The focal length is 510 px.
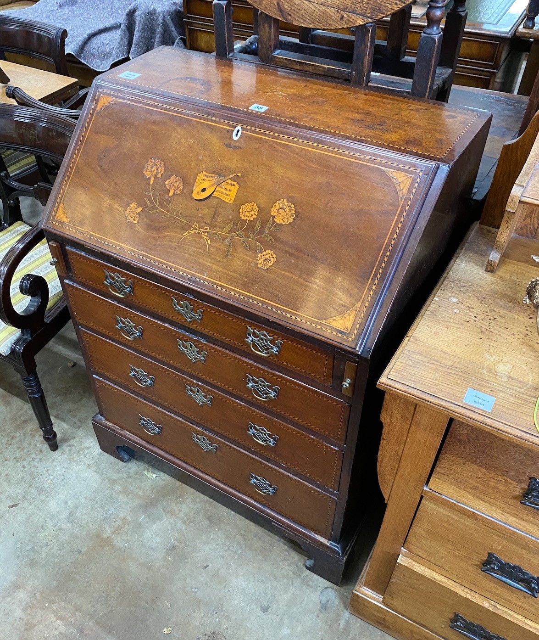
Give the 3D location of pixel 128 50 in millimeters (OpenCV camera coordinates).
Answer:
(-1065, -2034, 3889)

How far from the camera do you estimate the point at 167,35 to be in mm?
3781

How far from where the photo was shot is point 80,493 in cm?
188

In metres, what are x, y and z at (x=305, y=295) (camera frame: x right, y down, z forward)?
(0.08, -0.05, 1.10)

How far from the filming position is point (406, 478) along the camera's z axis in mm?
1146

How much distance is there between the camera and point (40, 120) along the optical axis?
174 centimetres

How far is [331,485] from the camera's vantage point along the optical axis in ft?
4.50

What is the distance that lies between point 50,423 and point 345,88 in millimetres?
1551

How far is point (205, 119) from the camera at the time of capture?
126cm

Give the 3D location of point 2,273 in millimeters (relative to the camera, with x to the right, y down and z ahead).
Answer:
(-844, -146, 1627)

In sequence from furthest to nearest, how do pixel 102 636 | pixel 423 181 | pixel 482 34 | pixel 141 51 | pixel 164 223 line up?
pixel 141 51, pixel 482 34, pixel 102 636, pixel 164 223, pixel 423 181

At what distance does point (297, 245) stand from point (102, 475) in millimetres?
1304

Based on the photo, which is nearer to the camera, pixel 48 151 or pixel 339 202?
pixel 339 202

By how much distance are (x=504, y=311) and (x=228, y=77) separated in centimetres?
95

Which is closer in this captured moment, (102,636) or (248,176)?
(248,176)

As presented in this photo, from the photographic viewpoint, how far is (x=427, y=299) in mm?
1143

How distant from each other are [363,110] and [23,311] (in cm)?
128

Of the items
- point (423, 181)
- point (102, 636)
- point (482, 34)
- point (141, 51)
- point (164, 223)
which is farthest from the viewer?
point (141, 51)

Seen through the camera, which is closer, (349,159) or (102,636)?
(349,159)

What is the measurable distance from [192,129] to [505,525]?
114cm

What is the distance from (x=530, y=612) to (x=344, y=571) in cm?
60

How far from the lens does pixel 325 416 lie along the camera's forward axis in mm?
1225

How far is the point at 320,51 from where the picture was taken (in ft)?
4.90
